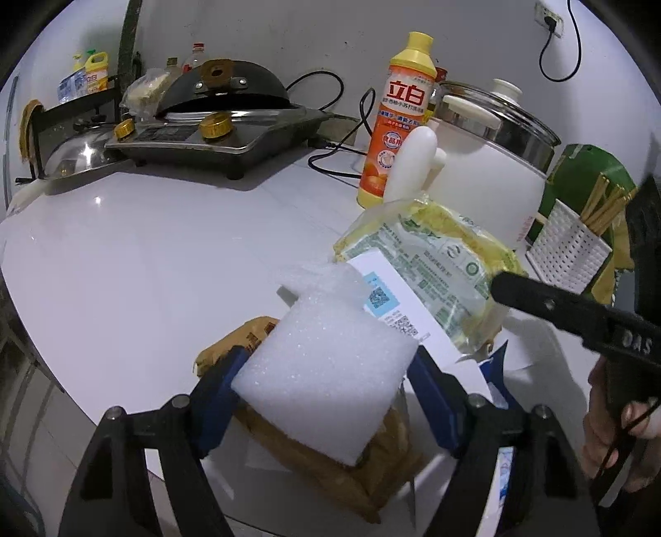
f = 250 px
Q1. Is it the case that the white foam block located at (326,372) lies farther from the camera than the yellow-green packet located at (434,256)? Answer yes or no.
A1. no

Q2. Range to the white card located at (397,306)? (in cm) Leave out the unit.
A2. 16.8

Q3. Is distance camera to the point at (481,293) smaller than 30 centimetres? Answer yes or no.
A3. yes

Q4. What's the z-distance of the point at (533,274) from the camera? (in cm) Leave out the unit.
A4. 28.8

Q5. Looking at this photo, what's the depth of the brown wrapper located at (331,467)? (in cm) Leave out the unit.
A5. 8.6

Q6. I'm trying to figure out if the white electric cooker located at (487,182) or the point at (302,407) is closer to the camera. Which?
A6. point at (302,407)

